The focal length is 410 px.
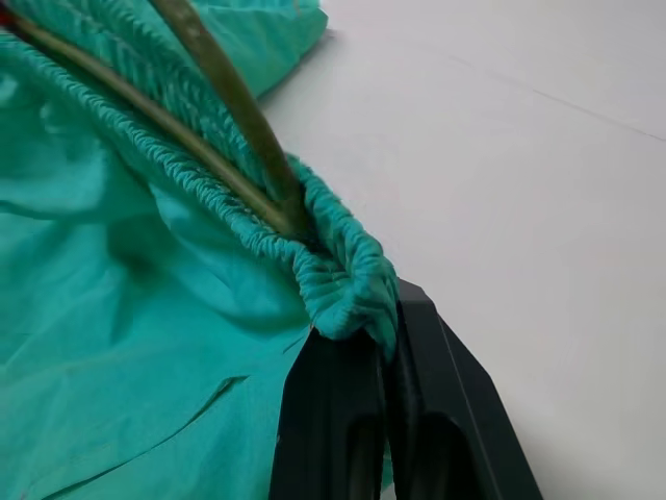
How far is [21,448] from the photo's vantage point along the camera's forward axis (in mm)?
141

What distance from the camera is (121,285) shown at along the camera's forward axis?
0.172m

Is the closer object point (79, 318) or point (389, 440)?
point (389, 440)

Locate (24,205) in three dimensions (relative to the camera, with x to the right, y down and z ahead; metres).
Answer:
(-0.139, -0.019, 0.185)

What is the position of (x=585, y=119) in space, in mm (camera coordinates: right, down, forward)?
(165, -83, 266)

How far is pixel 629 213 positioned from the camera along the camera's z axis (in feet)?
0.728

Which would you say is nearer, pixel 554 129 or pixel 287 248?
pixel 287 248

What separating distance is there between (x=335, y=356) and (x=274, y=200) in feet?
0.106

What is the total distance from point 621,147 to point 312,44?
0.734 ft

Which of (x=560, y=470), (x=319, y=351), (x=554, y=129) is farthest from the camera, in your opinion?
(x=554, y=129)

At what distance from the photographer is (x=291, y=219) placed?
7.8cm

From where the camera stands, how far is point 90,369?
152 mm

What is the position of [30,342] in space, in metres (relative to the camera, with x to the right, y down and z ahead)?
(-0.120, 0.038, 0.162)

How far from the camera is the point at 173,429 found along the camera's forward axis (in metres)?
0.128

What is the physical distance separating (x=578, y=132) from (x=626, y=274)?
0.340 ft

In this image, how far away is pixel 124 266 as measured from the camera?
0.176m

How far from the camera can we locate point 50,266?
18.3cm

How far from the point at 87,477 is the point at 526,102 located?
1.004ft

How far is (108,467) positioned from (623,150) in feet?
0.997

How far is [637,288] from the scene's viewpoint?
198 millimetres

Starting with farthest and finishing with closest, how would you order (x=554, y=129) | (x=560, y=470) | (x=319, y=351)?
(x=554, y=129) → (x=560, y=470) → (x=319, y=351)

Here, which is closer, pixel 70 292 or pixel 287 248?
pixel 287 248
